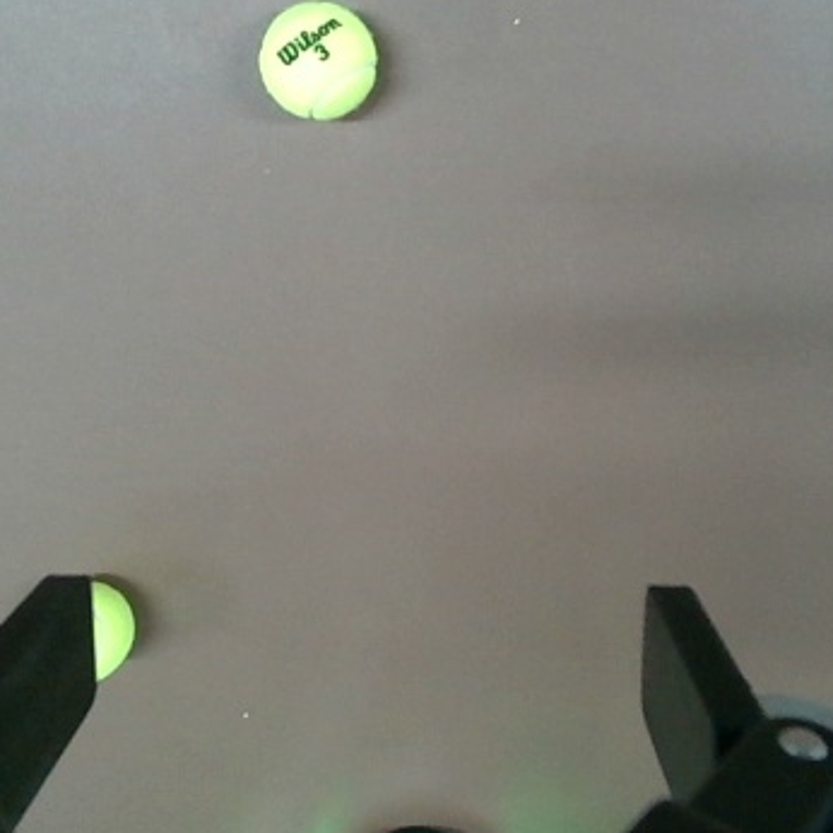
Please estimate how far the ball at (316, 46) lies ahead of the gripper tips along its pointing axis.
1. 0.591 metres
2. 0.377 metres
2
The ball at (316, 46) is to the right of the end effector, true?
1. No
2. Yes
1
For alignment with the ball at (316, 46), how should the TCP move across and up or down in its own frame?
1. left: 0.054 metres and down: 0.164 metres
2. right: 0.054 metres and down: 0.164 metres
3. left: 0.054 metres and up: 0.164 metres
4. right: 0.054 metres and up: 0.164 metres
3
